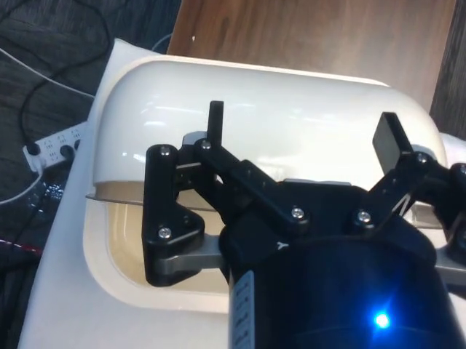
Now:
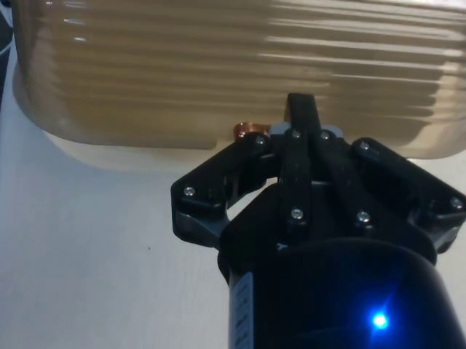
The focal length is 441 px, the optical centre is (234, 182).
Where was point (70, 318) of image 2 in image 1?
out of view
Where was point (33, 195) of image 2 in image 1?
[61, 328]
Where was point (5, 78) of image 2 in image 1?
[52, 228]
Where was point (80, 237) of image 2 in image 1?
out of view
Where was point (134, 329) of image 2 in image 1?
out of view
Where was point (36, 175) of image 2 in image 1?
[65, 310]
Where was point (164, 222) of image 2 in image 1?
out of view
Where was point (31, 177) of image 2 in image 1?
[61, 312]
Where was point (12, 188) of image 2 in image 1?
[43, 322]
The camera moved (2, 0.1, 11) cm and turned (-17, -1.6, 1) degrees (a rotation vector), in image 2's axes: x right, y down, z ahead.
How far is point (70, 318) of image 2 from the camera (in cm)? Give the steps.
In image 1: out of view, so can't triangulate
Depth ≈ 53.4 cm
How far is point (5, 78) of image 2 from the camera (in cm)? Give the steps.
In image 1: (52, 228)
Lens distortion: small
Without the rotation = (52, 228) rotated by (17, 1.6, -1) degrees = (64, 99)
Shift in x = 64 − 5 = 59 px
Pixels from centre = 64 − 234 = -170 px
Depth = (focal length × move right − pixels from centre × move ahead) / shift = (441 × 2 − (-170) × 11) / 59 = (882 − (-1870)) / 59 = 2752 / 59 = 46.6 cm
